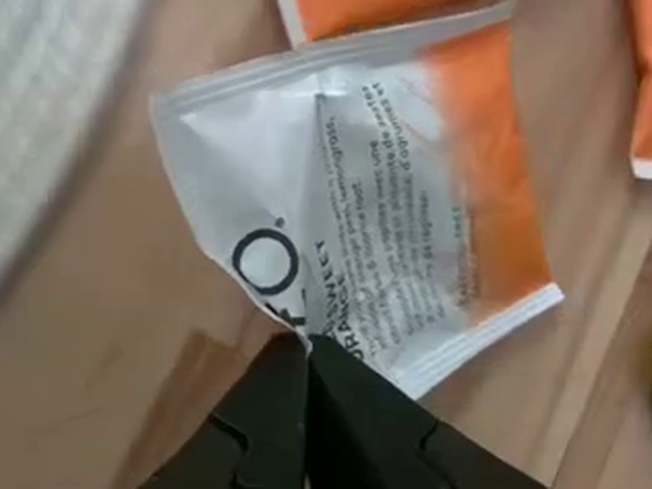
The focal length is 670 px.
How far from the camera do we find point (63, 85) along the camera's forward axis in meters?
0.10

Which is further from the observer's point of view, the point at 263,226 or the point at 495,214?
the point at 495,214

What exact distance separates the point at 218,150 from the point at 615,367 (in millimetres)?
106

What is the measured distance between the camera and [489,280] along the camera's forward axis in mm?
141

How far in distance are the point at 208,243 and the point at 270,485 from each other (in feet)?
0.18

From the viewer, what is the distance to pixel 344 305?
120 millimetres

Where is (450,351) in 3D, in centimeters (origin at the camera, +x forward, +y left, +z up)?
(13.5, -2.4, -2.1)

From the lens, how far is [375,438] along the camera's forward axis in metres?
0.07

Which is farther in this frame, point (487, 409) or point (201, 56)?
point (487, 409)

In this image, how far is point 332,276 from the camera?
119 millimetres

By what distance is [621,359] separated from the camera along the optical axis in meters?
0.16

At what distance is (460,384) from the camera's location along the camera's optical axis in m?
0.14

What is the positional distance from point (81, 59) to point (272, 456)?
0.07 m

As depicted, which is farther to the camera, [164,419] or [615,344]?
[615,344]

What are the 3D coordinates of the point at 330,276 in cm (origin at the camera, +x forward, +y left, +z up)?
(11.8, 0.0, -0.6)

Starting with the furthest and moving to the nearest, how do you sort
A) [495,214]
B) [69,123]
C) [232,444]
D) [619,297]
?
1. [619,297]
2. [495,214]
3. [69,123]
4. [232,444]

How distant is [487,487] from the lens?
0.206ft

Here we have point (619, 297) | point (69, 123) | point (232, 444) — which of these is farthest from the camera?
point (619, 297)

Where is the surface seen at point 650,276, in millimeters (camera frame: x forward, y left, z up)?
(166, -75, -8)

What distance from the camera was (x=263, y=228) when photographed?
112mm

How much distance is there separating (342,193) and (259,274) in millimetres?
22

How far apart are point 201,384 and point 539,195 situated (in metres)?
0.08
